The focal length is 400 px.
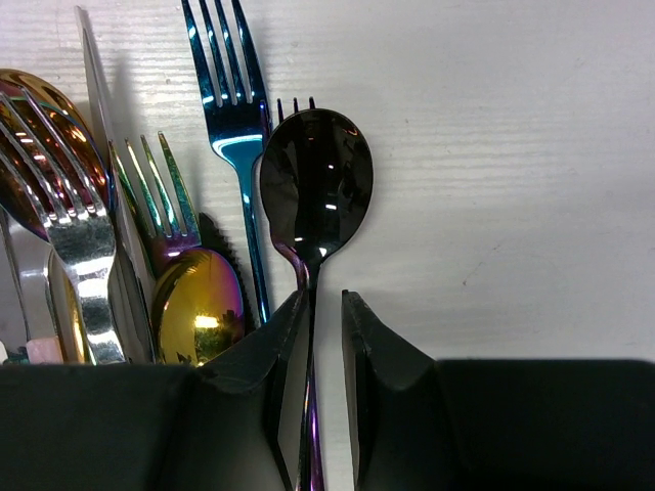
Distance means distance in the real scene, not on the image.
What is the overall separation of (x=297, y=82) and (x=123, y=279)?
0.324 ft

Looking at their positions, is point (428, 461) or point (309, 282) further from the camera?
point (309, 282)

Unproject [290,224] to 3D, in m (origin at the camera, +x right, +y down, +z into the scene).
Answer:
(-0.012, -0.007, 0.141)

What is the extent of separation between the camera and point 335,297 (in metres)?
0.161

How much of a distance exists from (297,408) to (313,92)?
0.354 ft

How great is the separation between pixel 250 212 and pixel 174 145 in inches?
1.51

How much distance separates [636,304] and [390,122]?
12.3cm

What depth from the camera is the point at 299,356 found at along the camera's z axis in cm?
10.8

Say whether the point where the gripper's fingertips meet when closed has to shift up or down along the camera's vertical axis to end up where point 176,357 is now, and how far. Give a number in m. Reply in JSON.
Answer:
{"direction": "down", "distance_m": 0.022}

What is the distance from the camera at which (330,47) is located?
146 millimetres

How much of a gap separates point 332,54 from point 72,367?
0.139 m

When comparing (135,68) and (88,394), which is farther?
(135,68)

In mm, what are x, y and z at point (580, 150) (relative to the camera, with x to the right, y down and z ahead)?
(97, -35, 151)

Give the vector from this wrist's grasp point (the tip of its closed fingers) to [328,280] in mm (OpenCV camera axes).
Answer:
(2, -6, 11)

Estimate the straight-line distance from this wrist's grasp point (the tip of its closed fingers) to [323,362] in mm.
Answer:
33

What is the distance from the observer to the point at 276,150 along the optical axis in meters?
0.137

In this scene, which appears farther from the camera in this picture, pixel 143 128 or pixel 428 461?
pixel 143 128

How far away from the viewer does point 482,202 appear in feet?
0.506

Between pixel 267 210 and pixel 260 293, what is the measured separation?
34 mm

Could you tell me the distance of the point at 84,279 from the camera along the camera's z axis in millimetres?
151

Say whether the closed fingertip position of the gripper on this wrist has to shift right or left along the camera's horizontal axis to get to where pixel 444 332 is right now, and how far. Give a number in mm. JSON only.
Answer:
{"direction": "right", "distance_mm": 49}

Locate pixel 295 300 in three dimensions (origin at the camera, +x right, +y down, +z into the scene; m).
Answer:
(-0.009, 0.018, 0.130)

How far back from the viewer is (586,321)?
162 millimetres

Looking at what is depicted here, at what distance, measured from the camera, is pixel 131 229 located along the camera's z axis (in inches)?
6.02

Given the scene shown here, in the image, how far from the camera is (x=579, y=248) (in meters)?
0.157
